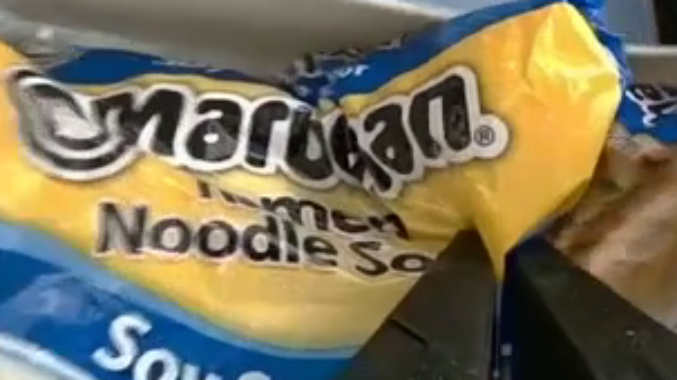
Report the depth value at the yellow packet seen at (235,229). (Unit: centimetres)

11.1 cm.

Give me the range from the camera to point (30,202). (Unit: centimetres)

11.2 cm.

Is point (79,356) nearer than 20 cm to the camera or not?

Yes.

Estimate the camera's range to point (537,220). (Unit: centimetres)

9.5 cm.

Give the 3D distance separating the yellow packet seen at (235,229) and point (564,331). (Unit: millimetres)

55 mm.

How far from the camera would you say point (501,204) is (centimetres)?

9.5 cm.

